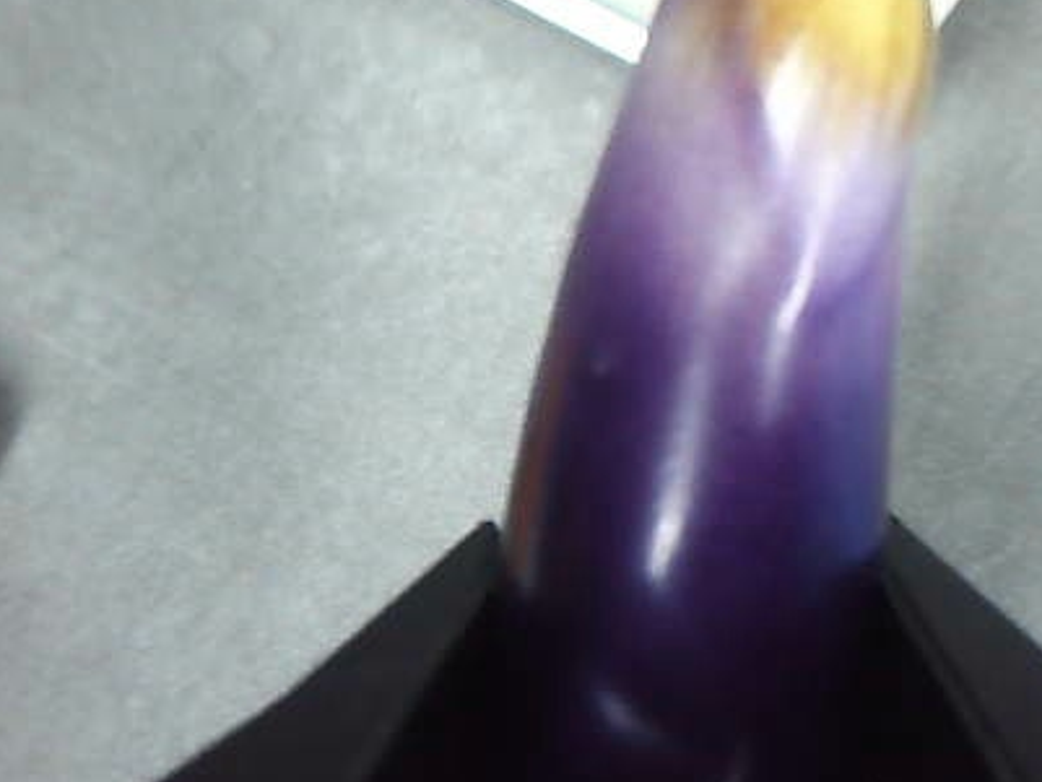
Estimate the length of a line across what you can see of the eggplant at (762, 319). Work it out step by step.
Real span: about 2.7 cm
Opposite edges: (556, 306), (895, 328)
Span in the image = sqrt((895 - 556)^2 + (328 - 306)^2) = 340 px
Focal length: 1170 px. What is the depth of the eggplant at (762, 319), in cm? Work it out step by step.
Depth = focal length * real span / span in the image = 1170 * 2.7 / 340 = 9.3 cm
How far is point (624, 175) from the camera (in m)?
0.094
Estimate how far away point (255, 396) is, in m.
0.351
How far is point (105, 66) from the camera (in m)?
0.377
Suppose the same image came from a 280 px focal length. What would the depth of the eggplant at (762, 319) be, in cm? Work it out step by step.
Depth = focal length * real span / span in the image = 280 * 2.7 / 340 = 2.2 cm
